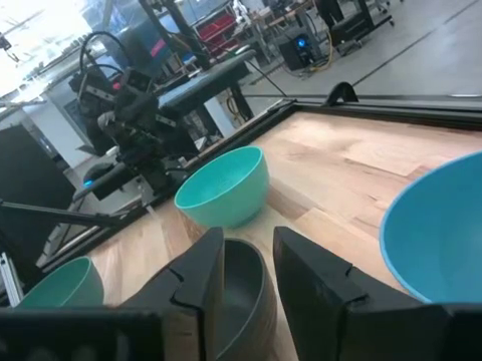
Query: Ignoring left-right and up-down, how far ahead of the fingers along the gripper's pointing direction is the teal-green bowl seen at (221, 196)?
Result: The approach depth from the fingertips to the teal-green bowl seen at (221, 196) is about 0.285 metres.
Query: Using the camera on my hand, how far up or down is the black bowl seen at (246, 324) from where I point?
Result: To line the gripper up with the black bowl seen at (246, 324) in its own frame, it must move 0.112 metres down.
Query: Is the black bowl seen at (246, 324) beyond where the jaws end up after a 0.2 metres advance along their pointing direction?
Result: no
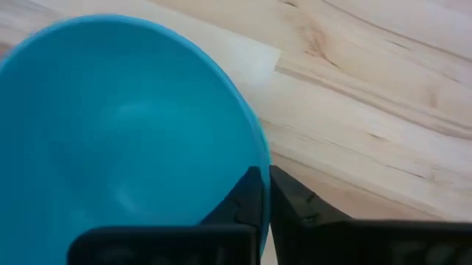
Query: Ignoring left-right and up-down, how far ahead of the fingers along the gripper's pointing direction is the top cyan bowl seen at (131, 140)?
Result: The approach depth from the fingertips to the top cyan bowl is about 0.056 metres.
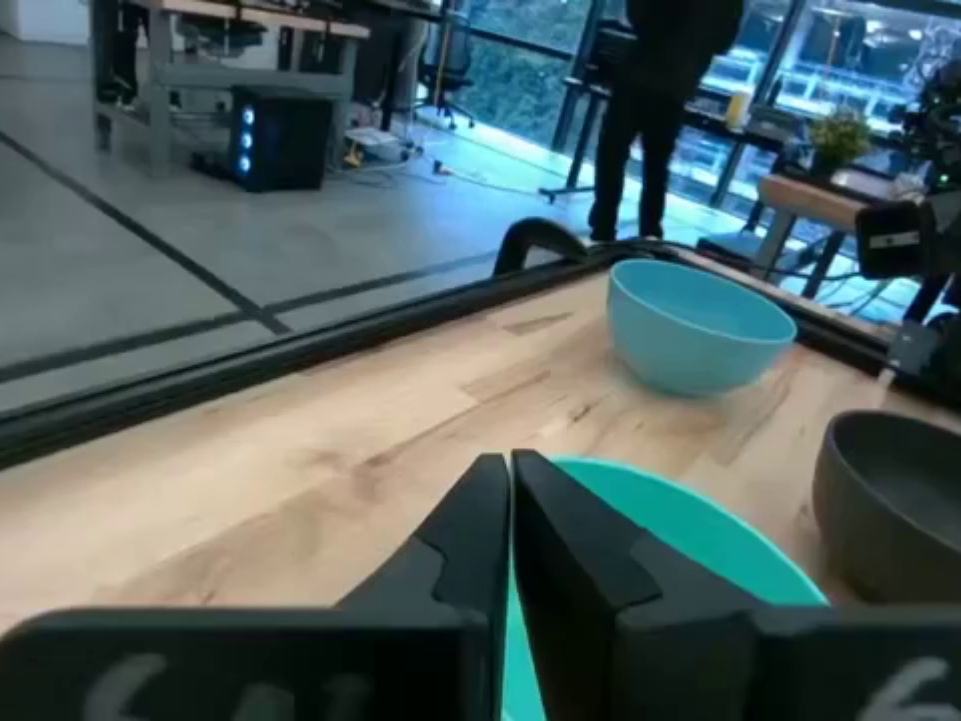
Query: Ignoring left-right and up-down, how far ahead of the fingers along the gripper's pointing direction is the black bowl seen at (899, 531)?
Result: The approach depth from the fingertips to the black bowl is about 0.147 metres.
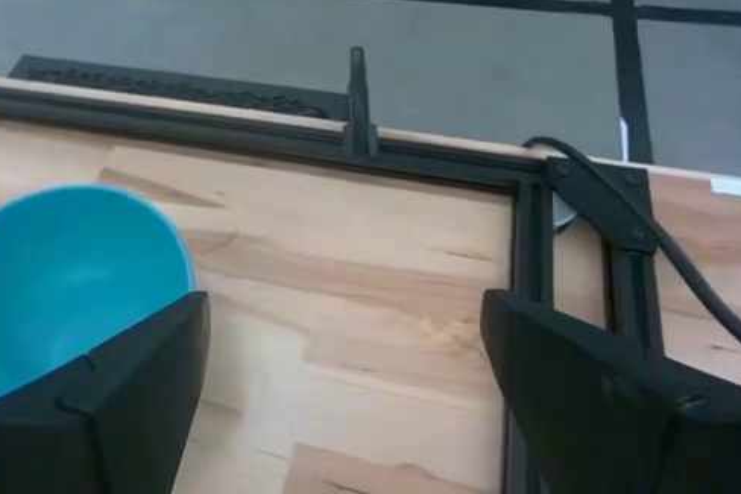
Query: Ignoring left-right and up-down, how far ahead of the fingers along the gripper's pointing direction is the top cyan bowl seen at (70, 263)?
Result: The approach depth from the fingertips to the top cyan bowl is about 0.172 metres.
